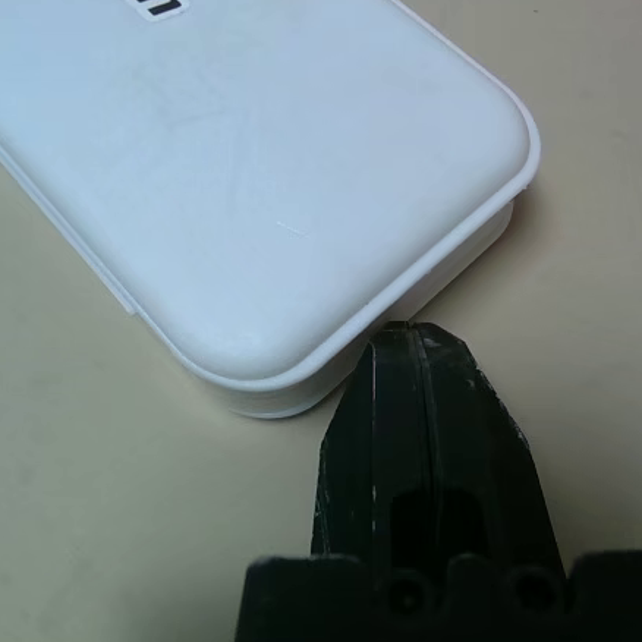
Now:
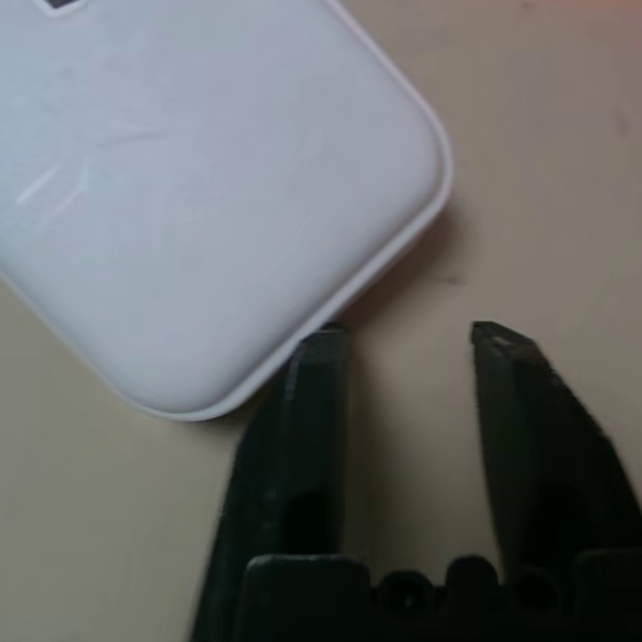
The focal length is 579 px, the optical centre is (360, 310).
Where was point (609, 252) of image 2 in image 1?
[543, 52]
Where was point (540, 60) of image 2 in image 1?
out of view
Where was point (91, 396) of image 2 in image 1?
hidden
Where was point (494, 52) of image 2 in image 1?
out of view
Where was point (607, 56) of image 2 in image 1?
out of view
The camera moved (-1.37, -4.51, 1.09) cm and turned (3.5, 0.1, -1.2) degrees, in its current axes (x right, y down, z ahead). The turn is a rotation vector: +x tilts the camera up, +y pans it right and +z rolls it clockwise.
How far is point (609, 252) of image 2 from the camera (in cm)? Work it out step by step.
Same point in image 1: (543, 52)
Lens distortion: small
Without the rotation = (543, 52) rotated by (-3.5, -0.1, 1.2) degrees = (542, 97)
Shift in y = 97 - 252 = -155 px
Pixels from centre = 97 - 310 = -213 px
Depth = (focal length × move down - pixels from centre × move ahead) / shift = (579 × (-4.51) - (-213) × 1.09) / (-155) = (-2611.29 - (-232.17)) / (-155) = -2379.12 / (-155) = 15.3 cm
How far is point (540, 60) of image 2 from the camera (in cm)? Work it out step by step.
Same point in image 1: out of view, so can't triangulate
Estimated depth ≈ 18.0 cm
